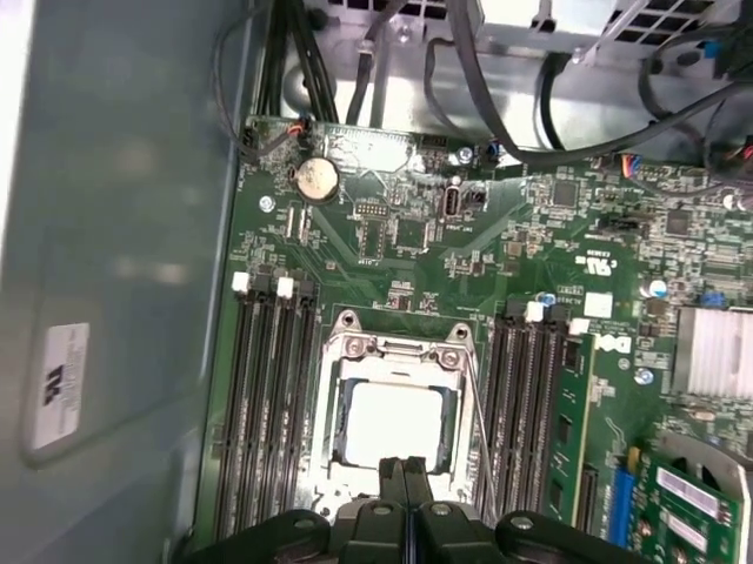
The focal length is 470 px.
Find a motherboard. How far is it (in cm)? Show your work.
Position in the image: (511, 323)
Edge pixels: (218, 331), (740, 353)
Apparent span = sqrt((740 - 218)**2 + (353 - 331)**2) = 522 px
Actual span ~ 25.3 cm
Distance from the camera = focal length * actual span / apparent span = 470 * 25.3 / 522 = 22.8 cm
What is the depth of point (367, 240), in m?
0.23
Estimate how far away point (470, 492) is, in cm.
22.7
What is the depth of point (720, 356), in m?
0.22
